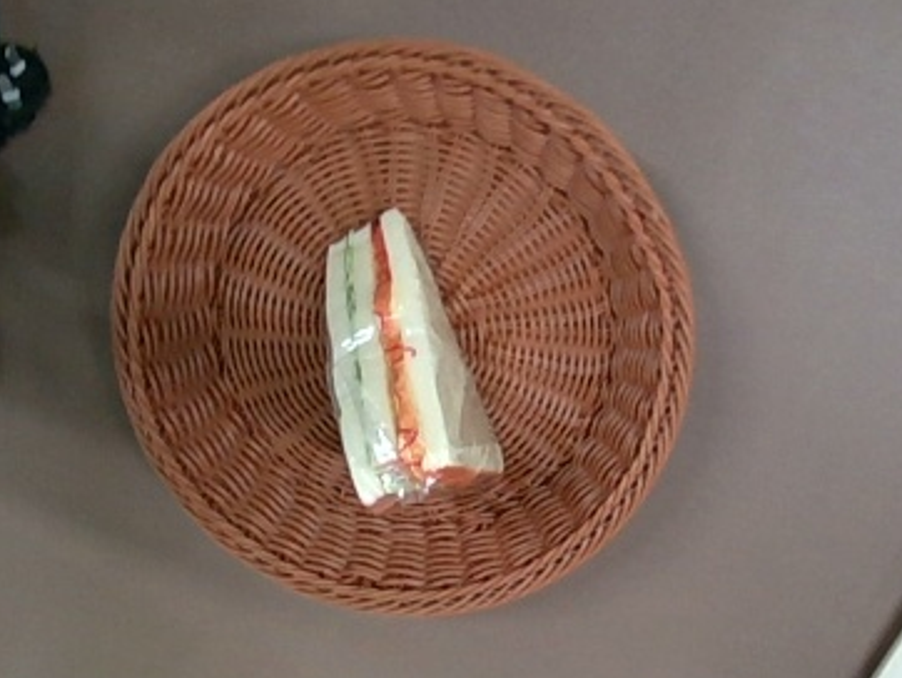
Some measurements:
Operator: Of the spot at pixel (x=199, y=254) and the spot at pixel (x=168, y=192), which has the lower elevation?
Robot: The spot at pixel (x=199, y=254)
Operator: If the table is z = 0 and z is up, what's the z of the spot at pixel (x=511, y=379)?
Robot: 16 mm
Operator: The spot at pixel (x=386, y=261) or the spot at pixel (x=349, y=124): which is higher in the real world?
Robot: The spot at pixel (x=386, y=261)
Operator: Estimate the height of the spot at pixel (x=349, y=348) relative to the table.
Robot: 82 mm
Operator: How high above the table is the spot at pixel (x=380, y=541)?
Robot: 26 mm
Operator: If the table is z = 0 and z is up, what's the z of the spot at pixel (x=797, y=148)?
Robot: 0 mm
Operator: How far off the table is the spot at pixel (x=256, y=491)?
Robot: 31 mm
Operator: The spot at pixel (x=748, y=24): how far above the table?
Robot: 0 mm
